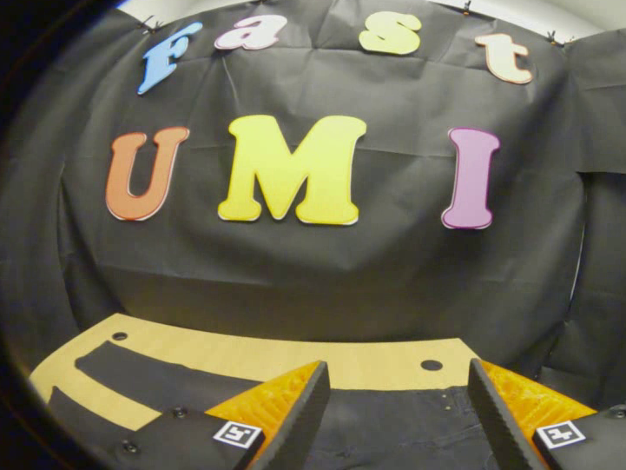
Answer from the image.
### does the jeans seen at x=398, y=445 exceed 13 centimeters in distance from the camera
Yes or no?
Yes

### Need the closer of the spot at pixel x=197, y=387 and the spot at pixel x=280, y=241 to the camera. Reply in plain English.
The spot at pixel x=197, y=387.

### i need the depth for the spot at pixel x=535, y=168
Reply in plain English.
It's 62.9 centimeters away.

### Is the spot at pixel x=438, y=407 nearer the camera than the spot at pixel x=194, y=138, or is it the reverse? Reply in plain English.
The spot at pixel x=438, y=407 is in front.

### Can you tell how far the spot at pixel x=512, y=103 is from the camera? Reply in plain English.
It's roughly 60.7 centimeters from the lens.

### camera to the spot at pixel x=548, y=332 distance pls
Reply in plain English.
Roughly 64.6 centimeters from the viewpoint.

